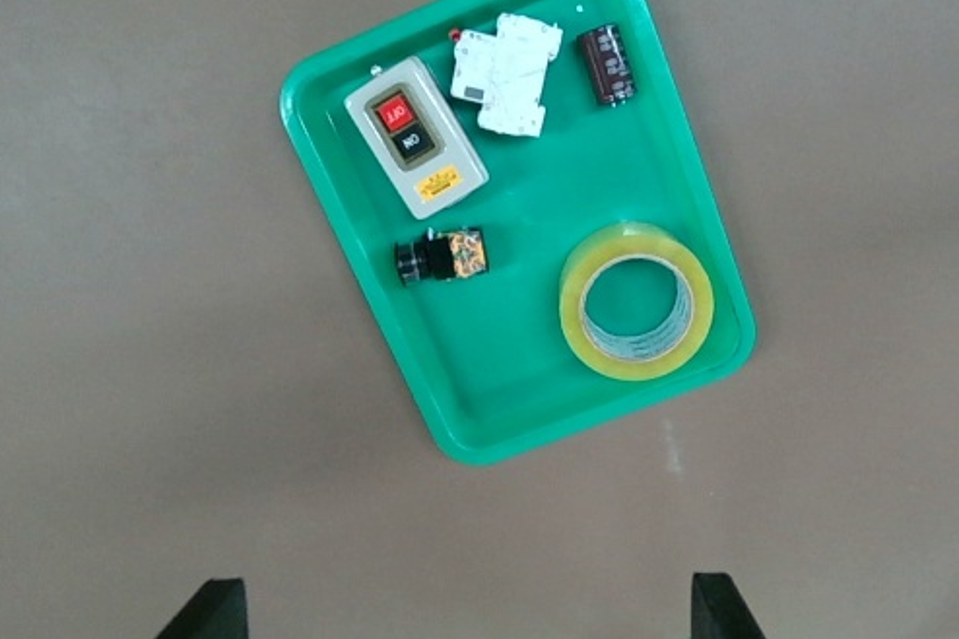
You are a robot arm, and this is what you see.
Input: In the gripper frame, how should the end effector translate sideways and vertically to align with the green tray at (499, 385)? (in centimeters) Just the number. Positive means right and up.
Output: -0.7, -4.1
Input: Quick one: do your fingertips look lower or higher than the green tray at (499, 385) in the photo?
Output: Lower.
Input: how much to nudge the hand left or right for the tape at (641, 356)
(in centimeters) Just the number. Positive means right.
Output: +10.0
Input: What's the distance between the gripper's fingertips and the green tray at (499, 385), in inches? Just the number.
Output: 17.4
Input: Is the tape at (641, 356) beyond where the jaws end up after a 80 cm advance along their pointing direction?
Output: No.
